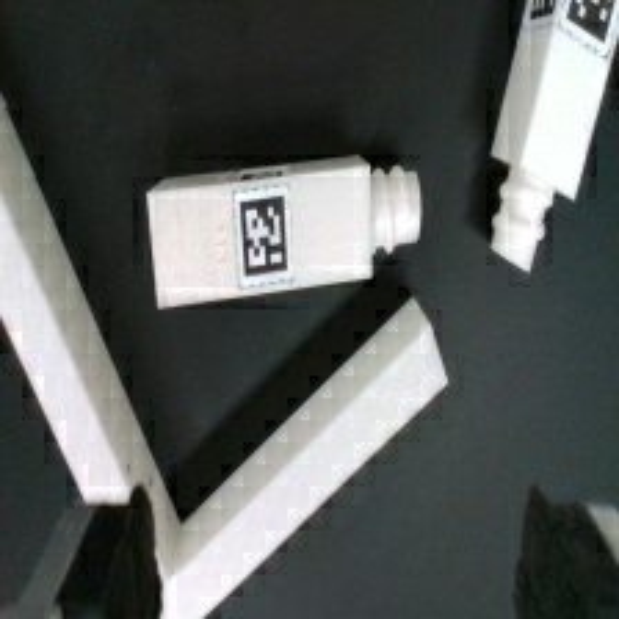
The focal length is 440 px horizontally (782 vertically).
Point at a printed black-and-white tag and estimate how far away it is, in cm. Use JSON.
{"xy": [261, 216], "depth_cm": 20.0}
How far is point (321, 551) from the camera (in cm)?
26.2
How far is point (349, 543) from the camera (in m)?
0.262
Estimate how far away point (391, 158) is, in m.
0.230
